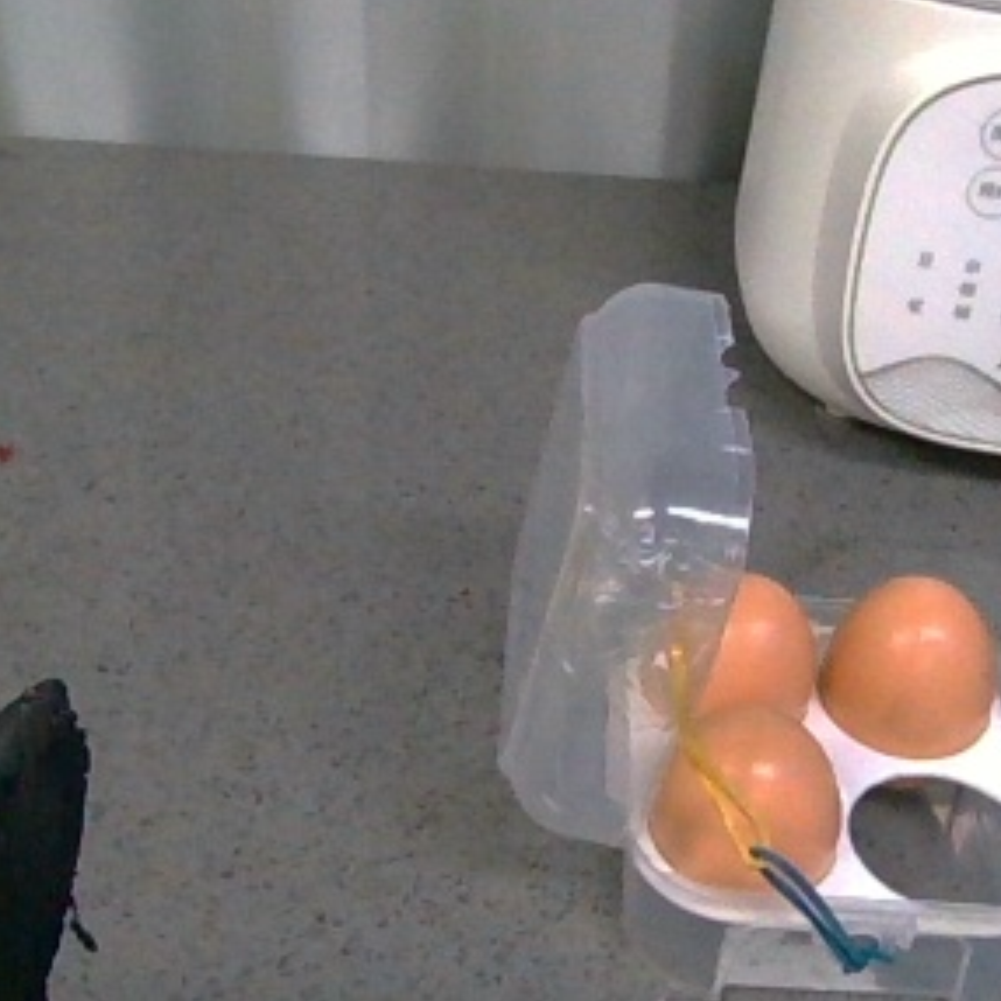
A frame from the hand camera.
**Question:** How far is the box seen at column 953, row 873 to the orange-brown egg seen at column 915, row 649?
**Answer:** 5.1 cm

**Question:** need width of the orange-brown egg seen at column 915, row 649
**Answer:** 4.0 cm

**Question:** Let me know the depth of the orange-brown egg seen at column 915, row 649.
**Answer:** 32.8 cm

